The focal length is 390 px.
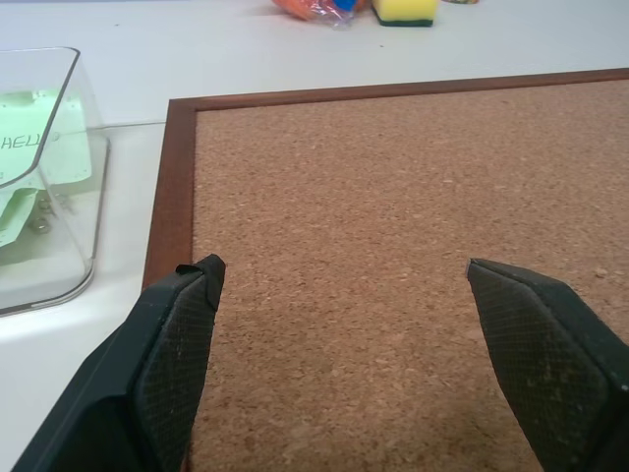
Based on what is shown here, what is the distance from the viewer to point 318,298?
13.9 centimetres

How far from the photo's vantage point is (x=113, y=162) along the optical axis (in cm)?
22.4

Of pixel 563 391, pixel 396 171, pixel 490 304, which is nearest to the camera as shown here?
pixel 563 391

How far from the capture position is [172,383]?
2.70 inches

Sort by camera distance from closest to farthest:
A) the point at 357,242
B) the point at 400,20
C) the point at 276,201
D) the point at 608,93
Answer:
the point at 357,242 < the point at 276,201 < the point at 608,93 < the point at 400,20

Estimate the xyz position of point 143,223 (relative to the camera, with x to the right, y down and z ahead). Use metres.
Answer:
(-0.081, -0.007, 0.183)

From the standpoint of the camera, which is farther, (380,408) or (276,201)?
(276,201)

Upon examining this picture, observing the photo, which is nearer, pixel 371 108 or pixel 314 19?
pixel 371 108

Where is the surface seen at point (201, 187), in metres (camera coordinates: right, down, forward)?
(-0.056, -0.025, 0.190)

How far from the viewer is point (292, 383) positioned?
11.6cm

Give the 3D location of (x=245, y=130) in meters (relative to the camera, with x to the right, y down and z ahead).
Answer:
(-0.043, -0.066, 0.237)

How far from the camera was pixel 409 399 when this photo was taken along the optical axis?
112mm

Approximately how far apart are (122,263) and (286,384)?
95 mm

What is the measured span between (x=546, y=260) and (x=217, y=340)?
131mm

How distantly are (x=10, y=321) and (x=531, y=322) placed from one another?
17.5 centimetres

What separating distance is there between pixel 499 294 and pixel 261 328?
7.5 centimetres

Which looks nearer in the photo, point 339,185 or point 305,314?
point 305,314

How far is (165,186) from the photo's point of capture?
0.187 meters

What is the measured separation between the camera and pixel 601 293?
0.468 feet

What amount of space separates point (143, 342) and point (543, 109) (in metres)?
0.296

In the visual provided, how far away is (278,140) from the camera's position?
22.8 centimetres

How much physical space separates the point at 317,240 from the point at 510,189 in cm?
10.4

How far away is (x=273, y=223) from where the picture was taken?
170mm
